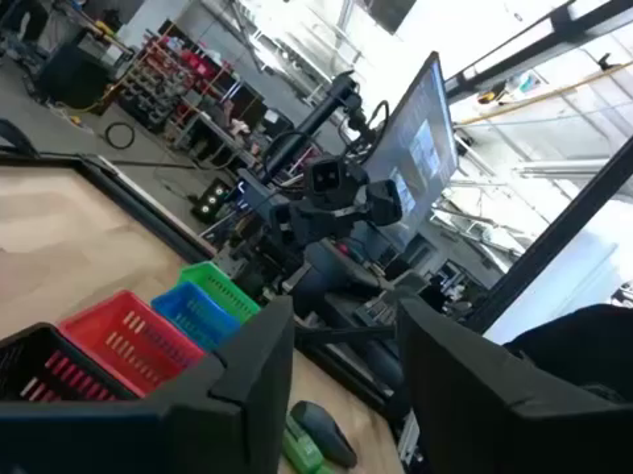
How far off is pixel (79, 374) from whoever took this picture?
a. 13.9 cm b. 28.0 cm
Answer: b. 28.0 cm
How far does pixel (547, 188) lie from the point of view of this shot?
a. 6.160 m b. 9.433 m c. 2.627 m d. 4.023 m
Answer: d. 4.023 m
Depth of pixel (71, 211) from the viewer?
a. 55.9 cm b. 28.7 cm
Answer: a. 55.9 cm
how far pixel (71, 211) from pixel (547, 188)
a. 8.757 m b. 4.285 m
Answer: b. 4.285 m
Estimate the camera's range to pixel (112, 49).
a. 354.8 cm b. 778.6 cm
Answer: a. 354.8 cm
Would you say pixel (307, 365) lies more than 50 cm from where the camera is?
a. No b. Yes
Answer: b. Yes
